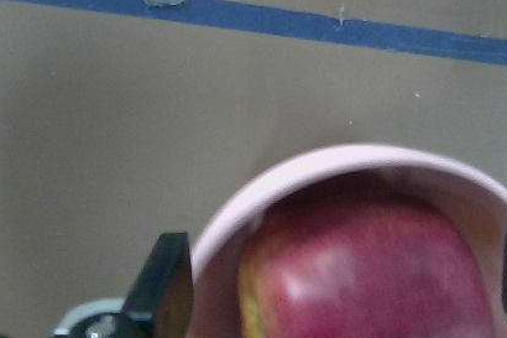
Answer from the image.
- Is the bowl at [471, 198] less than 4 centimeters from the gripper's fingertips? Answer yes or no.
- No.
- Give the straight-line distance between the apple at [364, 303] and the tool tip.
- 1.4 centimeters.
